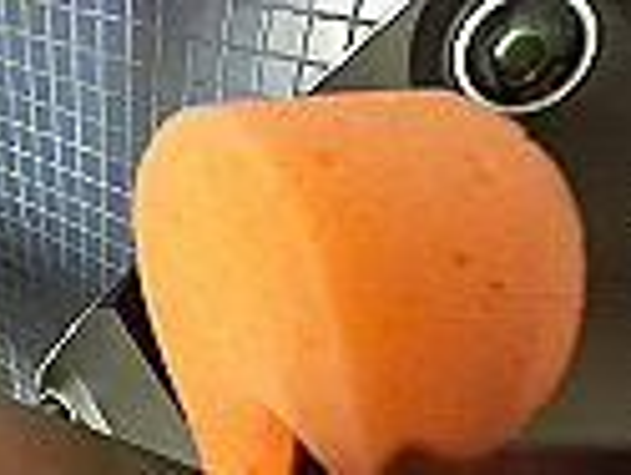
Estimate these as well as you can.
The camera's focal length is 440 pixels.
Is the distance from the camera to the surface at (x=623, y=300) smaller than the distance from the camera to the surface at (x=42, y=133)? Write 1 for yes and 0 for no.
1
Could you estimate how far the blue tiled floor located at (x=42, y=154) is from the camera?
747 mm
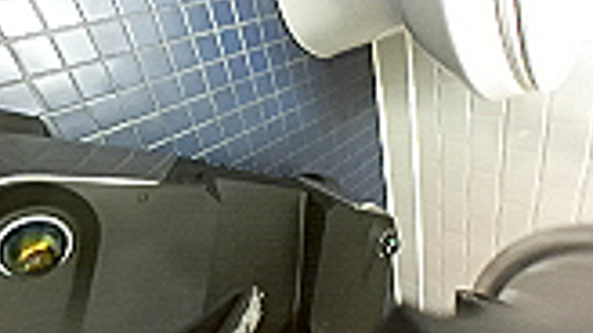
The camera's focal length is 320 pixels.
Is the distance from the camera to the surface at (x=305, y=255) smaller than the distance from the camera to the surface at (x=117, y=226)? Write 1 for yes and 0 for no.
0
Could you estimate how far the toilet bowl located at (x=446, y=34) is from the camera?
445 mm
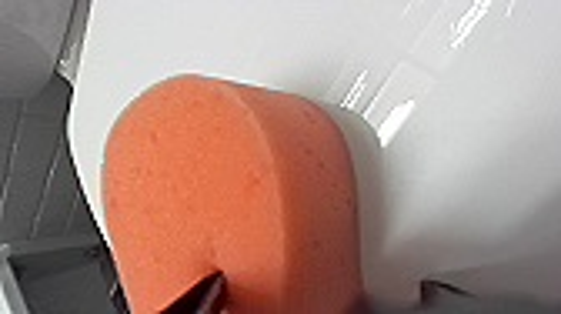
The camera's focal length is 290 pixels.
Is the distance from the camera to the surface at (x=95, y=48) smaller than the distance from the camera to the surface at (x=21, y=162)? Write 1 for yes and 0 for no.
1
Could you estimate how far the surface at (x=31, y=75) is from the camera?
413 mm
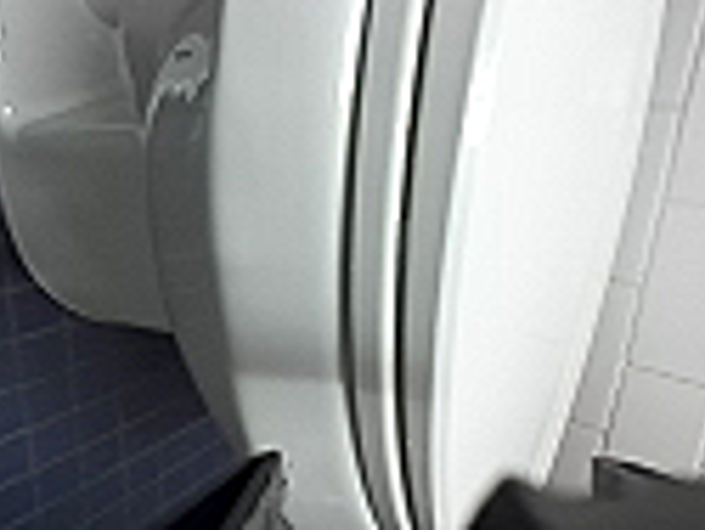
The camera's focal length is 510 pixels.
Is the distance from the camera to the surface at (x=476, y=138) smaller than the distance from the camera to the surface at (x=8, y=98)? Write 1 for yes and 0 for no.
1
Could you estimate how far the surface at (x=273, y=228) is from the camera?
180 mm
